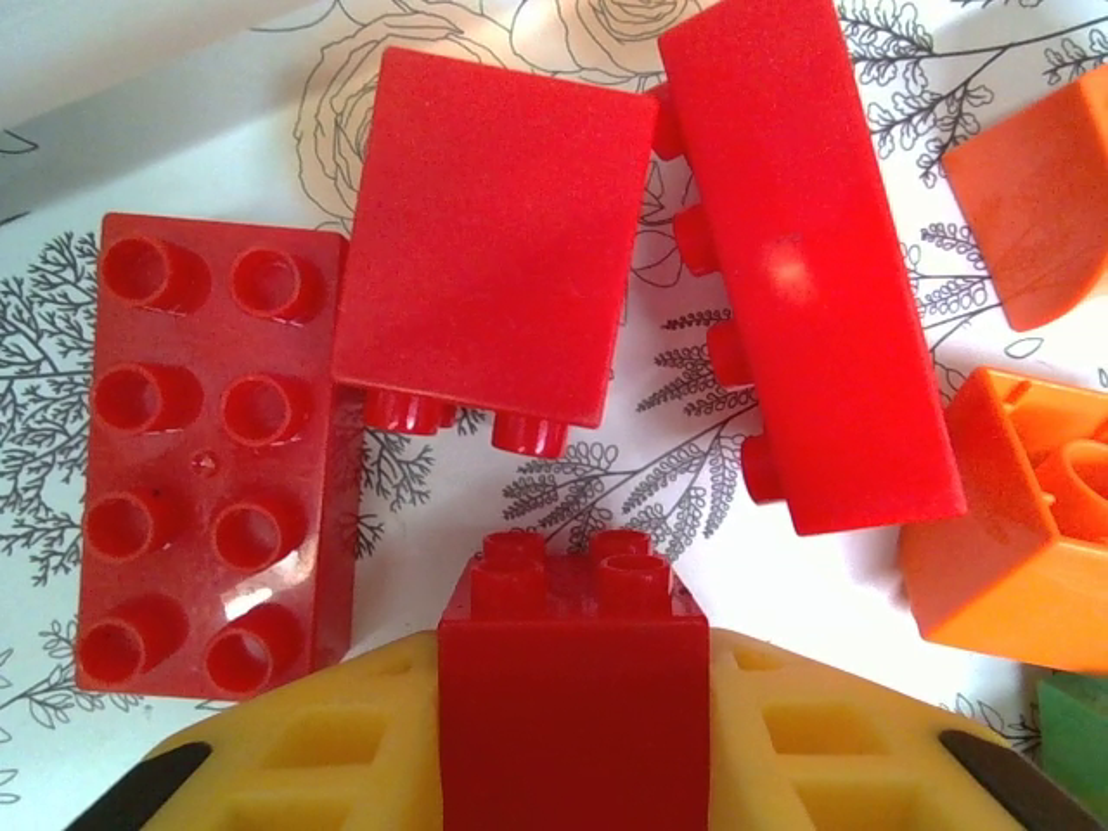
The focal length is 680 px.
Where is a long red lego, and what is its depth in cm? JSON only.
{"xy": [793, 224], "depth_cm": 7.6}
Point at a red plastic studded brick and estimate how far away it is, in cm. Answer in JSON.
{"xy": [225, 445], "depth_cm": 8.7}
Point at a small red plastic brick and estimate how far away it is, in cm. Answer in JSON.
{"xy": [575, 657], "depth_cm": 7.5}
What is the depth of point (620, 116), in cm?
7.5
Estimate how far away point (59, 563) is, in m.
0.107
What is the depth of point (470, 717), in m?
0.075
